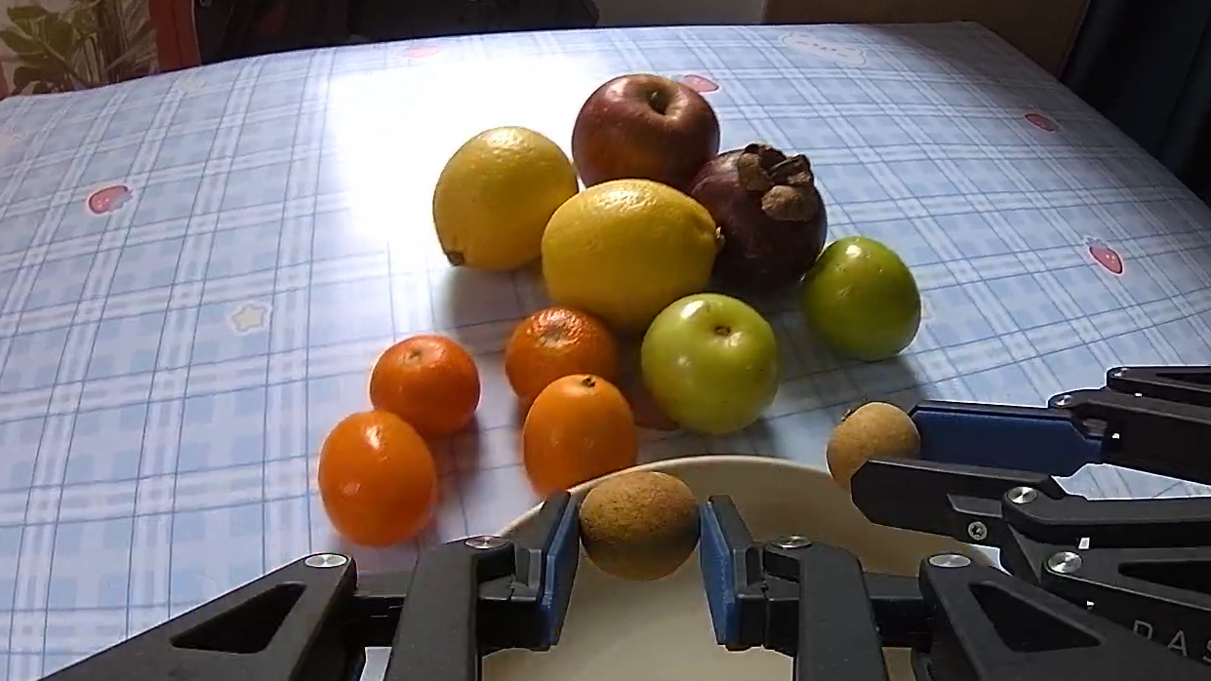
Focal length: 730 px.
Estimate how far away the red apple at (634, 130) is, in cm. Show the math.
Real size ~ 6.3 cm
Opposite edges: (574, 128), (718, 134)
Size in the image = sqrt((718 - 574)**2 + (134 - 128)**2) = 144 px
Distance from the camera = focal length * real size / size in the image = 730 * 6.3 / 144 = 31.9 cm
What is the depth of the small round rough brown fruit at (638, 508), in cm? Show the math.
Real size ~ 2.3 cm
Opposite edges: (638, 470), (638, 580)
Size in the image = 580 - 470 = 110 px
Distance from the camera = focal length * real size / size in the image = 730 * 2.3 / 110 = 15.3 cm
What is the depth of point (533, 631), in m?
0.098
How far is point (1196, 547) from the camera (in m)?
0.107
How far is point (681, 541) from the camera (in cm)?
14.4
